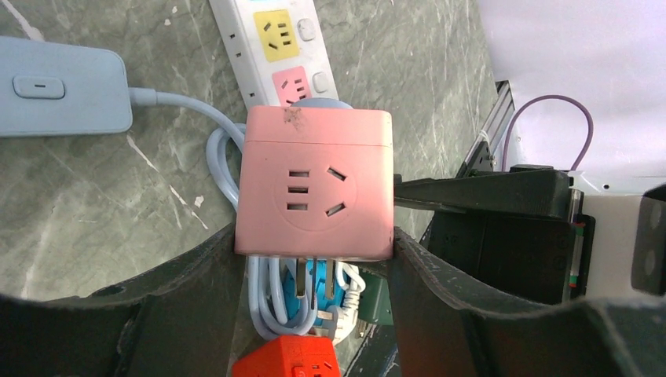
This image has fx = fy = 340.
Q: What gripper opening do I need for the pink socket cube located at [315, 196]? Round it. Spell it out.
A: six centimetres
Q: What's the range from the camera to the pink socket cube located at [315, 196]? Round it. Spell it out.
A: twelve centimetres
